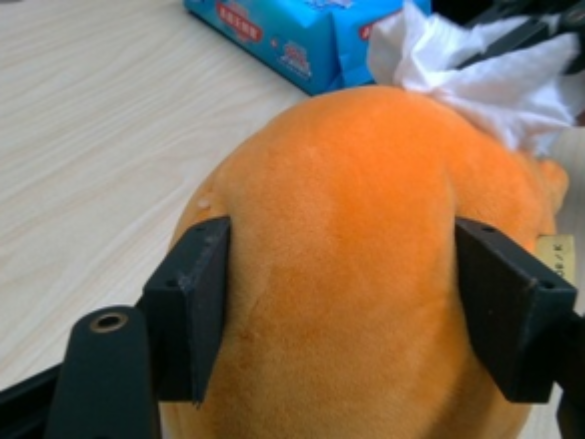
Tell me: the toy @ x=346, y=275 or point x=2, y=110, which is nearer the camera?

The toy @ x=346, y=275, it seems.

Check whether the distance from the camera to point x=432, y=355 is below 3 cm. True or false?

False

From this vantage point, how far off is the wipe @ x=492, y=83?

It's 11.2 cm away.

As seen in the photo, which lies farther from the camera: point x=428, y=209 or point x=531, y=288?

That would be point x=428, y=209.

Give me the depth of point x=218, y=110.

Somewhere near 27.4 cm.

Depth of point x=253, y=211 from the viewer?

8.8 cm.

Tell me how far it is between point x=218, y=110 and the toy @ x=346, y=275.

Roughly 22.0 cm.

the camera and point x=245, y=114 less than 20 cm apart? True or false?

False

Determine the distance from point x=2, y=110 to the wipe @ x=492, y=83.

The distance is about 27.6 cm.

